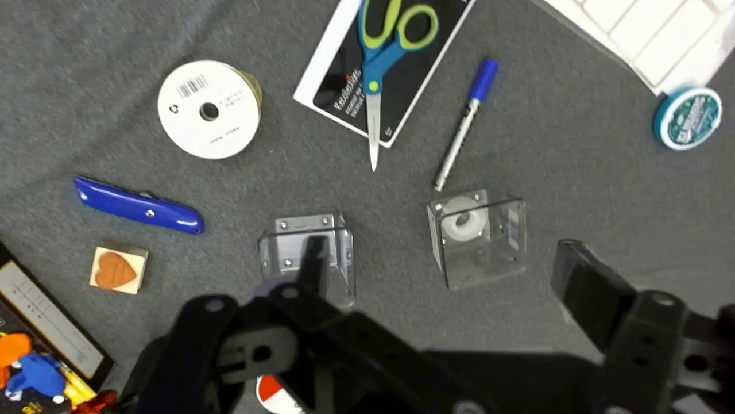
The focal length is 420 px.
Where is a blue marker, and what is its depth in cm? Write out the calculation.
Pixel: (488, 69)
Edges: (437, 191), (492, 61)
Span in pixels = sqrt((492 - 437)^2 + (191 - 61)^2) = 141 px
Physical span ≈ 16.0 cm
Depth = focal length * physical span / span in pixels = 420 * 16.0 / 141 = 47.7 cm
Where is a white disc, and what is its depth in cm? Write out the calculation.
Pixel: (208, 101)
Edges: (175, 142), (241, 76)
Span in pixels = sqrt((241 - 175)^2 + (142 - 76)^2) = 93 px
Physical span ≈ 10.0 cm
Depth = focal length * physical span / span in pixels = 420 * 10.0 / 93 = 45.2 cm
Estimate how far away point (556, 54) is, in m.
0.486
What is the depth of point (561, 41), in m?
0.480
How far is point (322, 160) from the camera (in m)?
0.494
